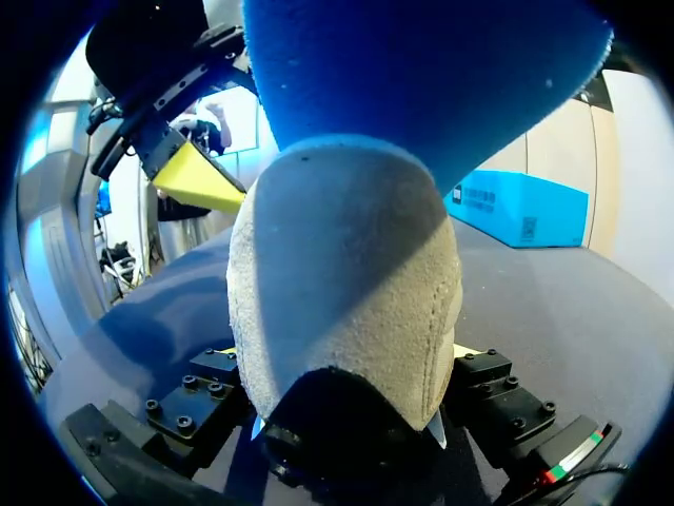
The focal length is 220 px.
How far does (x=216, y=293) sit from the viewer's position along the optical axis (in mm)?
223

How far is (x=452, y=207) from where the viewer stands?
0.586m

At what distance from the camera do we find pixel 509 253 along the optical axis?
1.022 ft

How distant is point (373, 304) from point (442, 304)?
0.068 ft

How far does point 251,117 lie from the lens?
4.872 feet

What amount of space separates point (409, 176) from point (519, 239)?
40.9cm

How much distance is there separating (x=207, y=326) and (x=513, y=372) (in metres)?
0.252

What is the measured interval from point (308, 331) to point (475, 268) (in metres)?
0.281

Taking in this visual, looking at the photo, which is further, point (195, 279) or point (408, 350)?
point (195, 279)

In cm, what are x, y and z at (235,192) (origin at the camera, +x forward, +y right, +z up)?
(6.9, -4.2, 2.4)

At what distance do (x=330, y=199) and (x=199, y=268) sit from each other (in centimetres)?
34.0

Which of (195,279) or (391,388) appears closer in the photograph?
(391,388)

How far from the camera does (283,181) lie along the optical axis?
53 millimetres

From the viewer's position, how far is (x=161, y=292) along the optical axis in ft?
0.715

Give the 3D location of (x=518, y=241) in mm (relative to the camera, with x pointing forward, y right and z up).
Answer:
(331, 315, 33)

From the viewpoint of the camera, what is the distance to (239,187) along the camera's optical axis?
0.071m

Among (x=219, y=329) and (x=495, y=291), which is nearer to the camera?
(x=219, y=329)

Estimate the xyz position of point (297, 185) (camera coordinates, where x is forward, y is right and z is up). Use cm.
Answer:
(5.2, -1.3, 1.9)

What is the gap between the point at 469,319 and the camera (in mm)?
171

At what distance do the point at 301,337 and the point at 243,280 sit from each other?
0.023 metres

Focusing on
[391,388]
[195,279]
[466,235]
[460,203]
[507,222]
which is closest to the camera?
[391,388]

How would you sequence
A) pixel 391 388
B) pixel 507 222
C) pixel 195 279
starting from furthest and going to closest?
pixel 507 222 > pixel 195 279 > pixel 391 388

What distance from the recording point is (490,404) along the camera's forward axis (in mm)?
50
